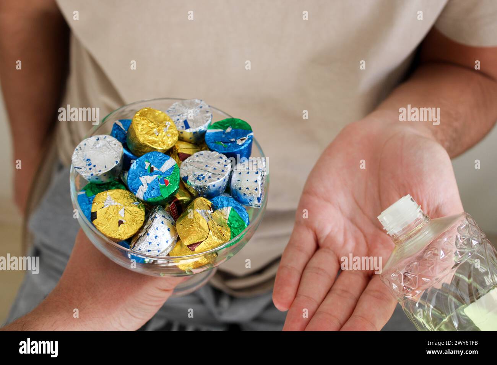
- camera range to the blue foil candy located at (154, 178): 34.6 cm
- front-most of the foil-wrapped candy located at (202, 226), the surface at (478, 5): the foil-wrapped candy located at (202, 226)
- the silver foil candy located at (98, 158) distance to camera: 35.7 cm
